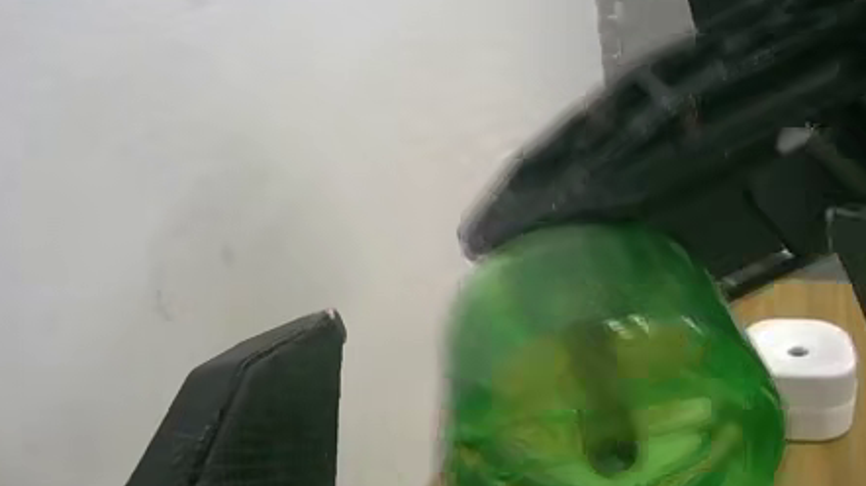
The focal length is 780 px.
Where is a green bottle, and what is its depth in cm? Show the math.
Location: (616, 418)
Opposite edges: (447, 403), (778, 403)
Apparent size = 778 - 447 = 331 px
Actual size ~ 4.3 cm
Depth = focal length * actual size / apparent size = 780 * 4.3 / 331 = 10.1 cm
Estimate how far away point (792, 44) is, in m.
0.109
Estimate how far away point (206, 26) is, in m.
0.260
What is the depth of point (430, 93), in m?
0.438
